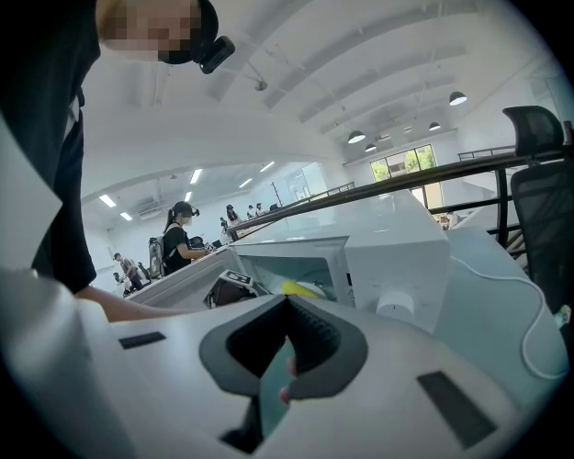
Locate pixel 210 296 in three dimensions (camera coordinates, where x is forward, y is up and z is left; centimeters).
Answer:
(22.0, -12.1, 13.8)

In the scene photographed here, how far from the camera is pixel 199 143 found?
1968 millimetres

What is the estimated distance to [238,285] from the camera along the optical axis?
0.778 feet

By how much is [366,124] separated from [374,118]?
14.80 inches

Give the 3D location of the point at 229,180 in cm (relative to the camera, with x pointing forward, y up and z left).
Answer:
(475.9, 181.2, 214.1)

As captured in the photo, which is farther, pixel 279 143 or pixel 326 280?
pixel 279 143

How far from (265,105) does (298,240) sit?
13.427 ft

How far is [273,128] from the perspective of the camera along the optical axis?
3.126 m

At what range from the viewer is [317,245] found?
0.198 m

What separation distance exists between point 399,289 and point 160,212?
6.519m

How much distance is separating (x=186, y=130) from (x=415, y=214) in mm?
3026

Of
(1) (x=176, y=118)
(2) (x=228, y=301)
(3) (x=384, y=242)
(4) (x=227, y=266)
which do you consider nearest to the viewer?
(3) (x=384, y=242)

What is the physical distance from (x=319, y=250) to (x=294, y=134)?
4.418 metres

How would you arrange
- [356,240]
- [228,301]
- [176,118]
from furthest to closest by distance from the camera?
[176,118]
[228,301]
[356,240]

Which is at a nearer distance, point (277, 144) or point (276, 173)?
point (277, 144)

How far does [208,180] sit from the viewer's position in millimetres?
4392

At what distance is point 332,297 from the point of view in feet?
1.067

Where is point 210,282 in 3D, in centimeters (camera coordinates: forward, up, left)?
(33.0, -14.1, 20.2)

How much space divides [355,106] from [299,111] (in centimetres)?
176.0

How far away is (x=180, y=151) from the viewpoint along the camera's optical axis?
175.0 cm

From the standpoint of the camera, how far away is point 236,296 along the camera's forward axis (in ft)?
0.755

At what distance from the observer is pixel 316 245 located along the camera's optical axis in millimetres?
199

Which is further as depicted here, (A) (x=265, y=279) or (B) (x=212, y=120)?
(B) (x=212, y=120)
